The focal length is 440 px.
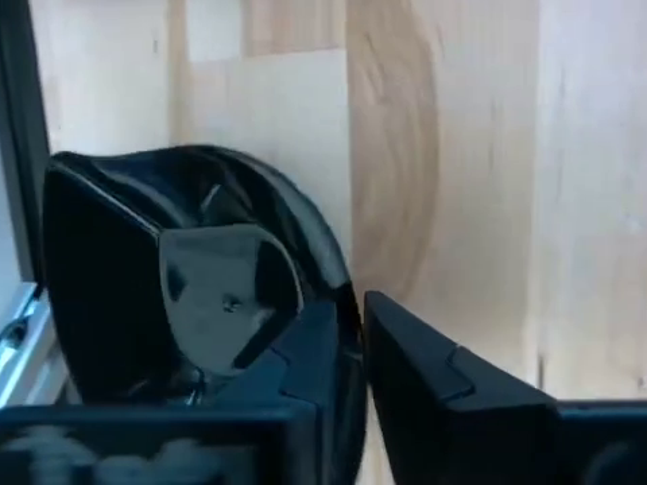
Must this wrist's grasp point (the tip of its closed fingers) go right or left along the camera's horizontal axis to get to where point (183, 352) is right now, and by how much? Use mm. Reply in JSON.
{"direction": "left", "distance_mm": 46}

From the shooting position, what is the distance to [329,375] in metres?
0.07

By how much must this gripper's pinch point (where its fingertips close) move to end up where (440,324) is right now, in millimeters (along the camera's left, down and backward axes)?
(-21, 3, -5)

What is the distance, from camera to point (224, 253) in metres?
0.11

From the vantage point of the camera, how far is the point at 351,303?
0.348 feet

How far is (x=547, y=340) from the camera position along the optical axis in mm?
108

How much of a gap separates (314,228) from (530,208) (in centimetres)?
5.1

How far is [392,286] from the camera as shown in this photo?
11.5 cm

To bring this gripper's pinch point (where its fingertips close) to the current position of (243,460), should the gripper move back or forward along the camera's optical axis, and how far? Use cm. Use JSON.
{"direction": "back", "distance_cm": 7.5}

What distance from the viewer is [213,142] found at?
0.12 meters

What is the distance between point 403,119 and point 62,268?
0.09 m

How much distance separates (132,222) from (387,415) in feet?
0.24

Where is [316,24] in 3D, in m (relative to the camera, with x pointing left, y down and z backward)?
(0.002, -0.054, -0.108)

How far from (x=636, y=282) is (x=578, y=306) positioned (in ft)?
0.04

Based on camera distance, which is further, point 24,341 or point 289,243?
point 24,341

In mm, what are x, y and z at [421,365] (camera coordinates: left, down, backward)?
(-16, 20, -71)

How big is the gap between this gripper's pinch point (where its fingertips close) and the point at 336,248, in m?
0.02

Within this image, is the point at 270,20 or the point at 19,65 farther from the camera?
the point at 19,65

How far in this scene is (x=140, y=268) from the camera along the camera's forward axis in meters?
0.11

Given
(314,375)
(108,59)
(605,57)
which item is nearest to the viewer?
(314,375)

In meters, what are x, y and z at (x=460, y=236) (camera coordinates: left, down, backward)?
(-0.034, -0.002, -0.109)

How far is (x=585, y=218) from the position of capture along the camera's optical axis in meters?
0.10

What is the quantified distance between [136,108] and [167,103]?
10 millimetres

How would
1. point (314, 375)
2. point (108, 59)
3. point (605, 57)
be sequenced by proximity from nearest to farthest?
point (314, 375)
point (605, 57)
point (108, 59)

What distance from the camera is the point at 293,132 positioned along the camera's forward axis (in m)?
0.12

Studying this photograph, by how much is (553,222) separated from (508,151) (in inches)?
0.78
